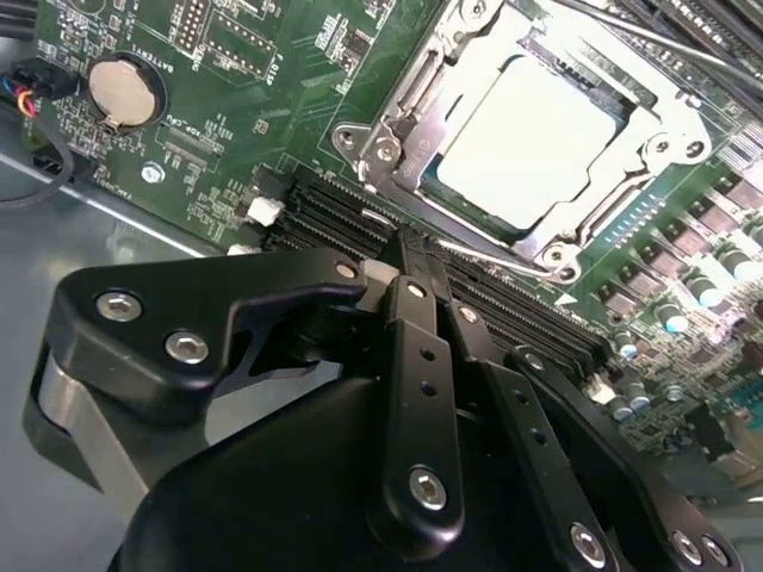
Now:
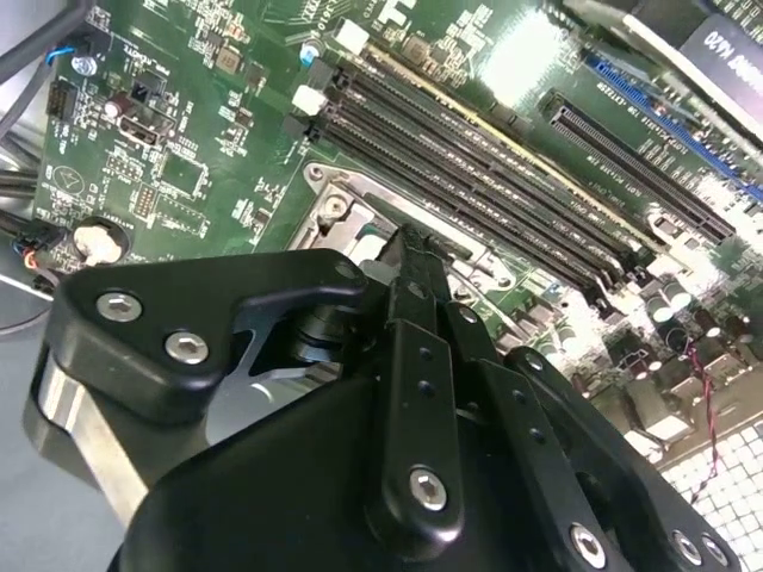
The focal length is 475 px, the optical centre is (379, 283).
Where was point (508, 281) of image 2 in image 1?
[699, 150]
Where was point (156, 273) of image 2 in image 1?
on the gripper
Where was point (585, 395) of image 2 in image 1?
out of view
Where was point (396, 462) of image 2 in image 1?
on the gripper
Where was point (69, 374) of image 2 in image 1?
on the gripper
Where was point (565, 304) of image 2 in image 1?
out of view
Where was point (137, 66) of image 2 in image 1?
out of view
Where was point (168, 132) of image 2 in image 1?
out of view
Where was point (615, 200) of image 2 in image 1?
out of view
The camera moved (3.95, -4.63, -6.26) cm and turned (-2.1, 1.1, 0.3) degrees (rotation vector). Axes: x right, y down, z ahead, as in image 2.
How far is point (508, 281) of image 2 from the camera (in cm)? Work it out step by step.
Same point in image 1: (699, 150)
Lens distortion: small
With the camera's turn undone = (699, 150) rotated by (2.1, -1.1, -0.3) degrees = (689, 131)
Shift in x = 689 - 508 = 181 px
Pixels from centre = 689 - 379 = 310 px
Depth = (focal length × move right - pixels from centre × move ahead) / shift = (475 × 3.95 - 310 × (-6.26)) / 181 = (1876.25 - (-1940.6)) / 181 = 3816.85 / 181 = 21.1 cm
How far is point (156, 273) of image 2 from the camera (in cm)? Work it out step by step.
Same point in image 1: it moves with the camera, so can't triangulate
Estimated depth ≈ 8.0 cm
